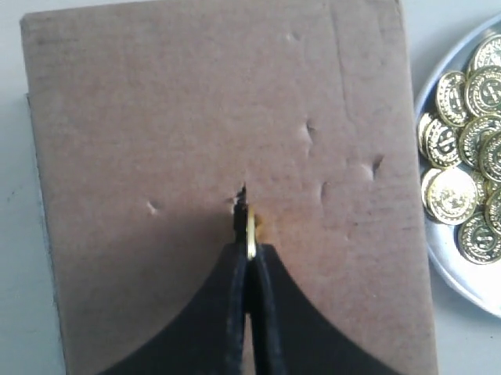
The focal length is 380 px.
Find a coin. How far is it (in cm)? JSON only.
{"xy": [479, 242], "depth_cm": 24.8}
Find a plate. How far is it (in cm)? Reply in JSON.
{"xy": [477, 283], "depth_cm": 24.8}
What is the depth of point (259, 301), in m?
0.089
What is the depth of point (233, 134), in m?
0.136
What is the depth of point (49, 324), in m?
0.243
